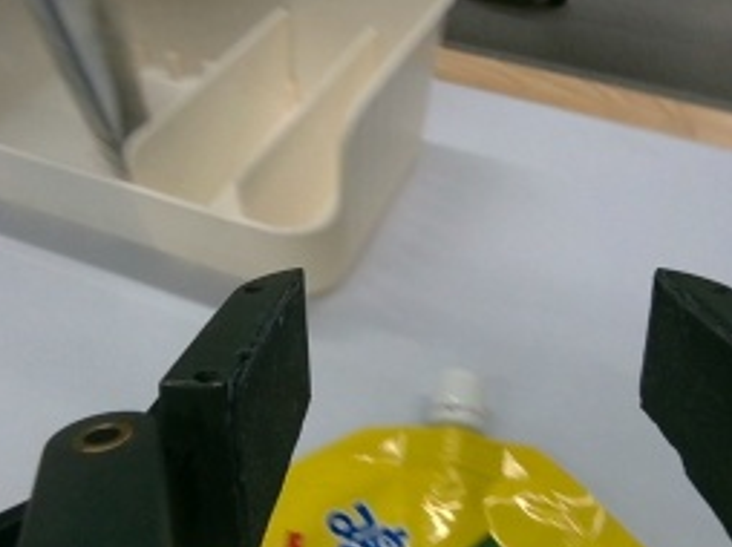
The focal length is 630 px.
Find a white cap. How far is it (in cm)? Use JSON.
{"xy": [459, 407], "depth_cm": 21.8}
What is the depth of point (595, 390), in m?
0.25
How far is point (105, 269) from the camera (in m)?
0.28
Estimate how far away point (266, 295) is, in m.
0.09
